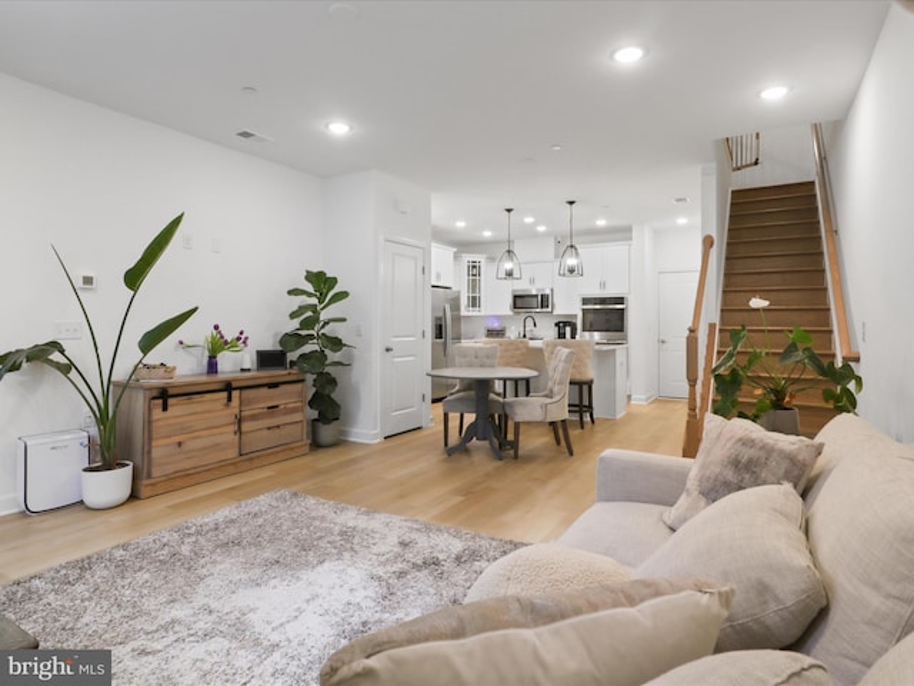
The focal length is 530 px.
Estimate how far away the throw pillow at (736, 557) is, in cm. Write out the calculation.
Edges: (636, 569), (826, 604)
Real size ≈ 30.8 cm
Size in pixels = √((826 - 636)² + (604 - 569)²) = 193 px
Depth = focal length × real size / size in pixels = 530 × 30.8 / 193 = 84.6 cm
